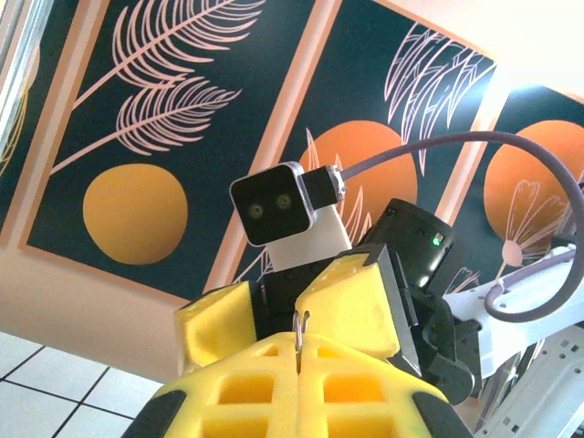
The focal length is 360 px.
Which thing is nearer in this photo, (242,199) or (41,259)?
(242,199)

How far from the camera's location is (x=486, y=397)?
72.4 cm

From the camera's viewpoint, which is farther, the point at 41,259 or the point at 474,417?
the point at 474,417

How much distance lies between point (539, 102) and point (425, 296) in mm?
621

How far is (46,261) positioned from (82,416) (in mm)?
291

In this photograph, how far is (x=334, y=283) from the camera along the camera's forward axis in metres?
0.125

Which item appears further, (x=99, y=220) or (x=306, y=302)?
(x=99, y=220)

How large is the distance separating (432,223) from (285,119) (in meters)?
0.431

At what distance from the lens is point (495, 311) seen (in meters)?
0.302

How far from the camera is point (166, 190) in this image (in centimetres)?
62.6

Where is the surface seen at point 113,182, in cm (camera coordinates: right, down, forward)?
(-30.3, -6.5, 61.5)

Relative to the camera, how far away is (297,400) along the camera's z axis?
0.202 feet

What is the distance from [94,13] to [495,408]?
3.325 ft

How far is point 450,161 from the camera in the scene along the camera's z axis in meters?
0.671

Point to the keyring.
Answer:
(303, 327)

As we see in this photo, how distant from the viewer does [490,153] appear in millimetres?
678

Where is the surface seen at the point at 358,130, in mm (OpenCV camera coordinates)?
(121, -163, 645)

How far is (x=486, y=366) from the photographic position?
0.289 meters
